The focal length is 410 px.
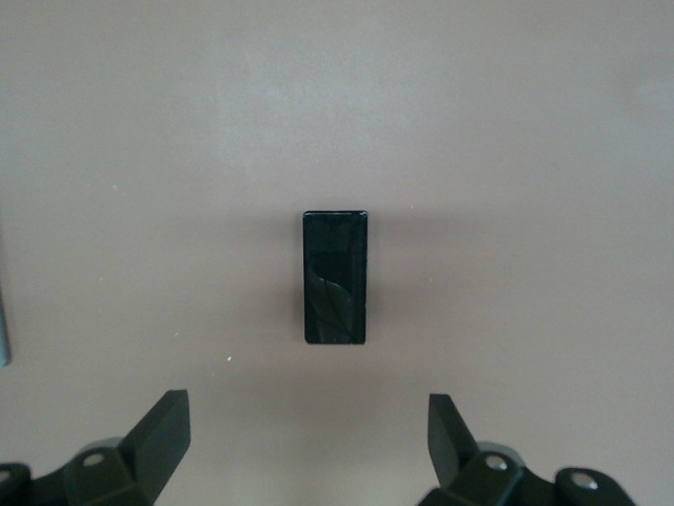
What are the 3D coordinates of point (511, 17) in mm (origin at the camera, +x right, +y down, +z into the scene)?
(175, -242, 412)

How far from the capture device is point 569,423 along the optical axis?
0.522 meters

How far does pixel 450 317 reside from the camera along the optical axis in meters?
0.487

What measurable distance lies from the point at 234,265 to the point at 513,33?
387 mm

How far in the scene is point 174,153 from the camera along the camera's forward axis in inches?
17.19

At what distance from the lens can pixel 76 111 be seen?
425 mm

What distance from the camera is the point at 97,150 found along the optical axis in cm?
43.4

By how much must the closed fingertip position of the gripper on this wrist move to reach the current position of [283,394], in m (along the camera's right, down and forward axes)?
(-0.059, 0.115, 0.343)

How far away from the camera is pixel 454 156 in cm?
44.3

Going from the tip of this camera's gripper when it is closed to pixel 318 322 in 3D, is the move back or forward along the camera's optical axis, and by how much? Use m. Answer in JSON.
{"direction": "forward", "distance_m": 0.307}

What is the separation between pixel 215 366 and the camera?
0.496 meters

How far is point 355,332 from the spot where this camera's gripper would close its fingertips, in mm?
312

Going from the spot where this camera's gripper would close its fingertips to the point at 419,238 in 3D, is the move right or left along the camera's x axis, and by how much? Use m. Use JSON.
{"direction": "right", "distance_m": 0.102}

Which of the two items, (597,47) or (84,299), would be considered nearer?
(597,47)

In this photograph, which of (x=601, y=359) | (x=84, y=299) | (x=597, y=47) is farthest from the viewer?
(x=601, y=359)

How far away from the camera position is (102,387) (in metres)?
0.499

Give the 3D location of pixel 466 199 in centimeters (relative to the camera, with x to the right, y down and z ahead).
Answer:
(14.1, -6.1, 45.4)

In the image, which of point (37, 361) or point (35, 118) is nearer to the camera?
point (35, 118)

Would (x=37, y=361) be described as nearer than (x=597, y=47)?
No

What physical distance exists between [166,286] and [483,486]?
44.2 centimetres

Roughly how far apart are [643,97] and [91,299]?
65.6 centimetres

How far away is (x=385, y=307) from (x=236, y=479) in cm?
30.6

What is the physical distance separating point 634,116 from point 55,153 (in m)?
0.626

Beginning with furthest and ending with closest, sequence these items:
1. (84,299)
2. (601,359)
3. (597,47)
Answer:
(601,359), (84,299), (597,47)

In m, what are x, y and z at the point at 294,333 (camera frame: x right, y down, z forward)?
(-0.054, 0.094, 0.488)

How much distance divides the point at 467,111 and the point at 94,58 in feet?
1.282

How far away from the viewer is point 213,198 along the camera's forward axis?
449mm
